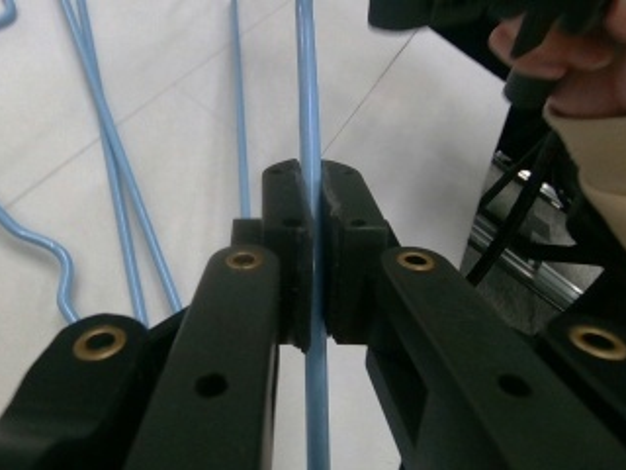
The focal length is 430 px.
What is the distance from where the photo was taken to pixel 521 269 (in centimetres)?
144.3

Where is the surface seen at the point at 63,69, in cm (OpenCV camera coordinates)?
(-12.9, -8.6, 20.9)

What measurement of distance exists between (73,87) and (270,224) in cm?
17.9

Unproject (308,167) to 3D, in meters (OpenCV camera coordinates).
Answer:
(-0.002, -0.017, 0.110)

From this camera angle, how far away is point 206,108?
0.239 metres

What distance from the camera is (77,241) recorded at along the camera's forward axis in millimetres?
172

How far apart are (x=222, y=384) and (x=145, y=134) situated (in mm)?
190

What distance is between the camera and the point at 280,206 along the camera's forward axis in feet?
0.316

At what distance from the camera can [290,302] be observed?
0.091 m

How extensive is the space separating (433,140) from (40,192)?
0.838 feet

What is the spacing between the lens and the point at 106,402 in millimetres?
51

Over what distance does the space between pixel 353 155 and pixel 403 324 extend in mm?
213

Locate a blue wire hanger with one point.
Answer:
[308, 100]

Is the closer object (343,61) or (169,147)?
(169,147)

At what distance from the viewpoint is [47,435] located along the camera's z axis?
0.045m

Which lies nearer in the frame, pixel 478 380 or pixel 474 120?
pixel 478 380

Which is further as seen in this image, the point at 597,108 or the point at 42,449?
the point at 597,108

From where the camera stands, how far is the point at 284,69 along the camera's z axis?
285mm
